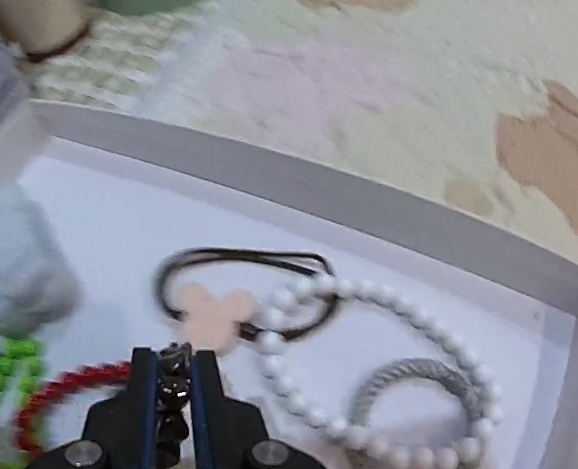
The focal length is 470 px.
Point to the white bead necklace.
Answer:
(383,378)

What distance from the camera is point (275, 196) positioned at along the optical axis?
0.752ft

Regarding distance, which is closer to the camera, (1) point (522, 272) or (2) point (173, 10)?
(1) point (522, 272)

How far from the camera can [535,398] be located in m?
0.17

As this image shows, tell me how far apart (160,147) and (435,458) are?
20.1 cm

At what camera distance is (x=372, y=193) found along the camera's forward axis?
20.0cm

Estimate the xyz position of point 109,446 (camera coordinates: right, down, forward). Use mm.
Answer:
(-33, 42, 79)

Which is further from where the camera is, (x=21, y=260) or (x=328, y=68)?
(x=328, y=68)

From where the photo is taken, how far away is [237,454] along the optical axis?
8.1 cm

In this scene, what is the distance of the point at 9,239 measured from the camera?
0.602 ft

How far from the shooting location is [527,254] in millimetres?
180

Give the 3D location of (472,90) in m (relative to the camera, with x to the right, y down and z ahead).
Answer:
(0.122, -0.089, 0.271)

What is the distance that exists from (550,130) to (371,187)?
14.8 centimetres

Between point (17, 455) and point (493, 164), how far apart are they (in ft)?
0.92

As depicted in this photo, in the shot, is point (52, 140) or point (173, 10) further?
point (173, 10)

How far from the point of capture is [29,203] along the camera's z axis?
210 mm

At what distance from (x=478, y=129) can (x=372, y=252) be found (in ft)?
0.36

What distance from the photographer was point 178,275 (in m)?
0.21
